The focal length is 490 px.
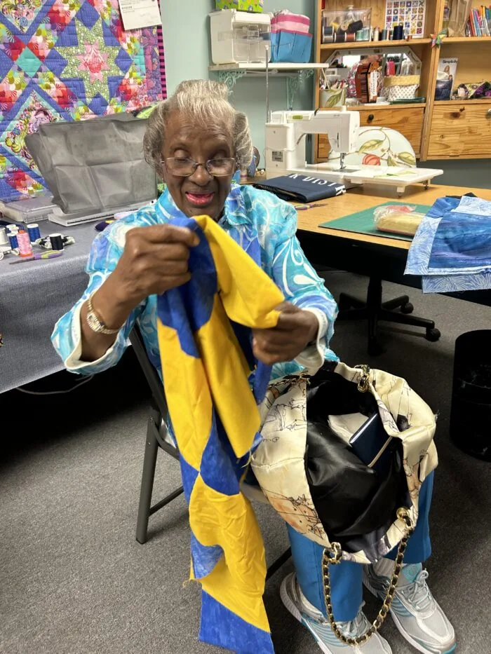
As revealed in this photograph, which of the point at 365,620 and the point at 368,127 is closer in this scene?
the point at 365,620

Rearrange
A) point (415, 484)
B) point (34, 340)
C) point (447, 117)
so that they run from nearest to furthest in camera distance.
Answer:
point (415, 484), point (34, 340), point (447, 117)

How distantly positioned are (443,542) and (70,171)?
68.0 inches

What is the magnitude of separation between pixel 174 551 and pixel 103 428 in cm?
75

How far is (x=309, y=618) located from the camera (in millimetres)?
1143

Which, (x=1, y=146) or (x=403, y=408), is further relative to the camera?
(x=1, y=146)

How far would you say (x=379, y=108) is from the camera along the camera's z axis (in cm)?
327

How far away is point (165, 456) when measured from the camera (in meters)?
1.90

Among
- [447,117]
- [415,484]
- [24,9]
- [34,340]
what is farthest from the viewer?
[447,117]

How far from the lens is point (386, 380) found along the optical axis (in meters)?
1.08

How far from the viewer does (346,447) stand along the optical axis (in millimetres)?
977

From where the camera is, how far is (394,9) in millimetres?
3281

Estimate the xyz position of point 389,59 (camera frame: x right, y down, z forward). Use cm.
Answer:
(98, -181, 334)

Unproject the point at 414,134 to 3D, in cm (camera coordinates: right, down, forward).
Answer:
(116, -133, 340)

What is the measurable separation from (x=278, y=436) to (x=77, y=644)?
0.81 m

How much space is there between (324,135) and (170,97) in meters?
2.51

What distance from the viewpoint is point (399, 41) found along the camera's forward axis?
3.18m

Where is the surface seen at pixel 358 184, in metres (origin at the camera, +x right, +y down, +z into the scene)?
(0.52, -0.66, 2.28)

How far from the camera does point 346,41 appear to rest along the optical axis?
3254 millimetres

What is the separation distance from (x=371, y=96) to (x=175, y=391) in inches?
126

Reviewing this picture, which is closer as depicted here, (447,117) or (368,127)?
(368,127)

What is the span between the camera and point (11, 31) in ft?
6.49

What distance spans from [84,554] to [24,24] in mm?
2030
